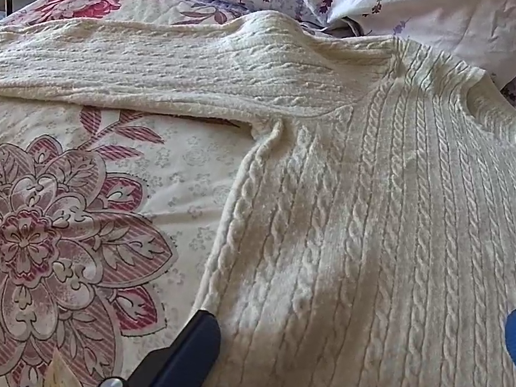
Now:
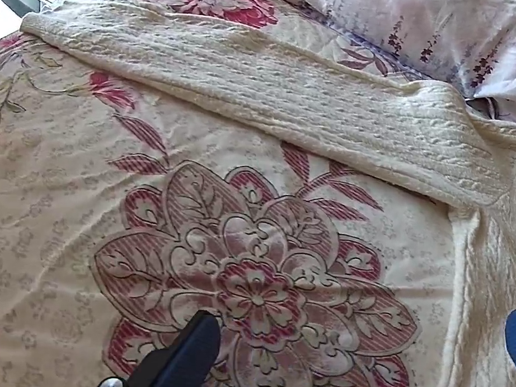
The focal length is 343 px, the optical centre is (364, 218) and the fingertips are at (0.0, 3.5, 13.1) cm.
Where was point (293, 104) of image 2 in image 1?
[100, 71]
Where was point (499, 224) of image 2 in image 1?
[316, 132]
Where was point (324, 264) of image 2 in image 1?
[84, 202]
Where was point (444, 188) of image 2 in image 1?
[233, 105]
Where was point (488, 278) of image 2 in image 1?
[282, 190]
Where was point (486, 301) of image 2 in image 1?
[271, 216]
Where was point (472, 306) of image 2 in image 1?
[242, 224]
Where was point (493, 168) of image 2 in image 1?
[331, 82]
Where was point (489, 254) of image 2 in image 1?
[290, 164]
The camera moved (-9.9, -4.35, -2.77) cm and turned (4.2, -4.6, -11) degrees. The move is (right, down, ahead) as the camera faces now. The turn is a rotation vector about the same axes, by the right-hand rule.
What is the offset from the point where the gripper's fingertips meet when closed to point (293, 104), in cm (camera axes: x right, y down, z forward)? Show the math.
In image 1: (100, 71)
Lens distortion: too large to triangulate
Depth by eye ≈ 21.6 cm
Right of the camera ≈ -4.7 cm
Down from the camera ≈ -7.5 cm
Offset = (right, down, depth) - fingertips = (-4.7, -7.5, 21.6) - (0.0, 3.5, 13.1) = (-4.7, -11.0, 8.5) cm
Between the fingers? no
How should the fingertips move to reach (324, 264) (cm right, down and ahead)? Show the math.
In image 1: (84, 202)
Lens distortion: too large to triangulate
Depth by eye ≈ 16.0 cm
Right of the camera = (x - centre x) × depth / focal length = (324 - 364) × 16.0 / 343 = -1.9 cm
Down from the camera = (y - centre y) × depth / focal length = (264 - 218) × 16.0 / 343 = 2.1 cm
Offset = (right, down, depth) - fingertips = (-1.9, 2.1, 16.0) - (0.0, 3.5, 13.1) = (-1.9, -1.4, 2.9) cm
Between the fingers? no
